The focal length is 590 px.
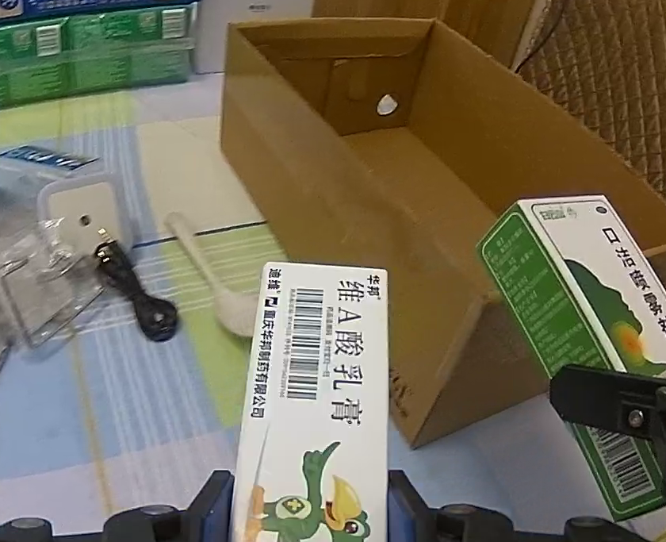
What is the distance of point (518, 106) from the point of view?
464 mm

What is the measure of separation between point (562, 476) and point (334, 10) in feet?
2.421

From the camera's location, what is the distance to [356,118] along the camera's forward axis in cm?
56.7

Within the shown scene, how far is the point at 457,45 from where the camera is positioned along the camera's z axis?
19.99 inches

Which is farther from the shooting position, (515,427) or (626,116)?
(626,116)

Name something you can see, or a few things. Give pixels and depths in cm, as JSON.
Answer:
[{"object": "white spoon", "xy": [212, 279], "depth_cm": 40.3}, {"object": "white charger", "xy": [78, 216], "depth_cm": 38.3}, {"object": "long white ointment box", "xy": [323, 390], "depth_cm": 14.8}, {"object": "spray box", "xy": [585, 327], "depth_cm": 18.3}, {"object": "cardboard box", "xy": [292, 168], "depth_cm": 39.0}]

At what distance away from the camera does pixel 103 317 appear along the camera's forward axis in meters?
0.370

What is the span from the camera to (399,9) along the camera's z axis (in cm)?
88.6

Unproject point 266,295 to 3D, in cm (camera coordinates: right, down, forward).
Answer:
(-1.9, 0.7, 16.6)

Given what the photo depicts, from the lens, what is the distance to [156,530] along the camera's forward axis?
9.4cm

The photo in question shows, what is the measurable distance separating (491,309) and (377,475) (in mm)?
139

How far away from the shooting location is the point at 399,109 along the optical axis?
0.590 meters

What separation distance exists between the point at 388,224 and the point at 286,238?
142 mm

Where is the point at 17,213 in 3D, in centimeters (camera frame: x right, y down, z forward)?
(-21.8, -4.5, 37.0)

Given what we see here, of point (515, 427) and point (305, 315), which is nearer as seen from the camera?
point (305, 315)

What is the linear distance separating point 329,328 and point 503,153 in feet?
1.262

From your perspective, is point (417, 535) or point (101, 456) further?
point (101, 456)

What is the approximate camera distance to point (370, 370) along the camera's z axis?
0.152 metres
